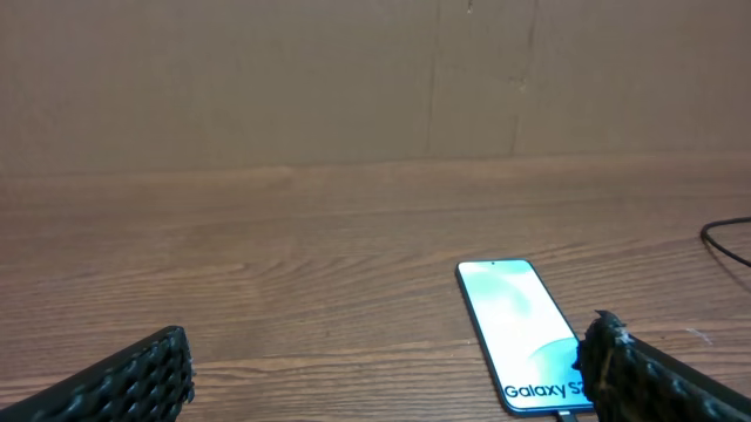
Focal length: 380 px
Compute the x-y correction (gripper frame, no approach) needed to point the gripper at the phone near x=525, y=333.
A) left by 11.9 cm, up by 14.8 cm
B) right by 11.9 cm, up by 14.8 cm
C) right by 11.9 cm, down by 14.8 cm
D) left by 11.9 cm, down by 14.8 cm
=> C) right by 11.9 cm, down by 14.8 cm
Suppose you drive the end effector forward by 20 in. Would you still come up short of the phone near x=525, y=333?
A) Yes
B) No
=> B) No
